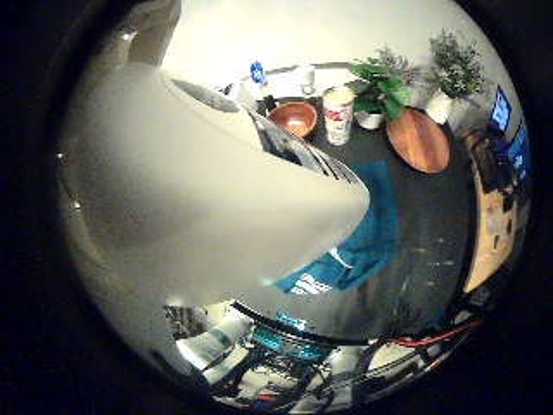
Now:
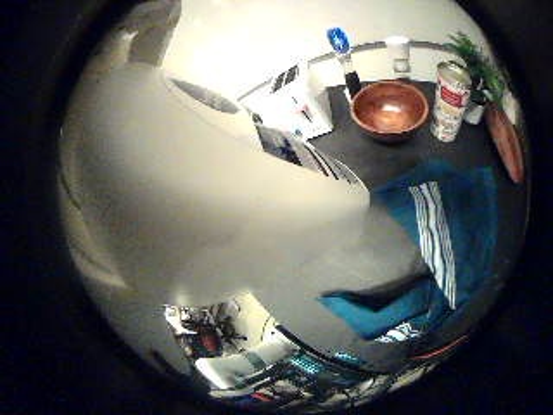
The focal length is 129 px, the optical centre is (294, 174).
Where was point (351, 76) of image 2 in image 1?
[267, 99]
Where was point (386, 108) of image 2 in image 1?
[293, 122]
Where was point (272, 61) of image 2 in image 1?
[216, 72]
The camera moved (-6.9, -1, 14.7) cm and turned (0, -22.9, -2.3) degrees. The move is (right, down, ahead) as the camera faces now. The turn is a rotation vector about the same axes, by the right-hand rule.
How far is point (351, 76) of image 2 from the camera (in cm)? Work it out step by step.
Match in image 1: (267, 99)
Lens distortion: too large to triangulate
Estimated depth ≈ 27.9 cm
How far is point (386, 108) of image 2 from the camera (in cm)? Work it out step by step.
Match in image 1: (293, 122)
Lens distortion: too large to triangulate
Estimated depth ≈ 29.0 cm
